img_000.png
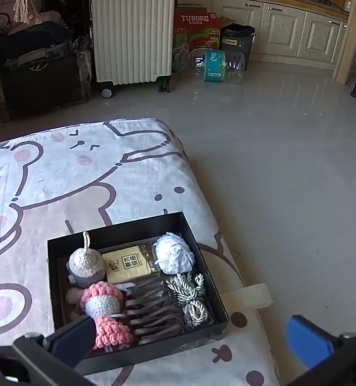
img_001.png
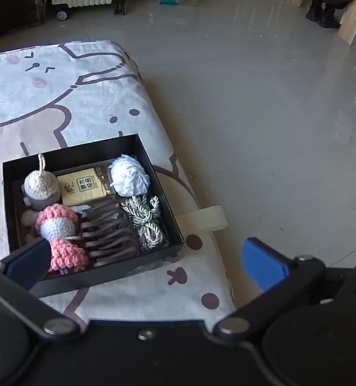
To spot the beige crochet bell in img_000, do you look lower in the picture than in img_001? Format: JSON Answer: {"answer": "yes"}
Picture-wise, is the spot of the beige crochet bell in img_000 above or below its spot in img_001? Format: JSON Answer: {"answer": "below"}
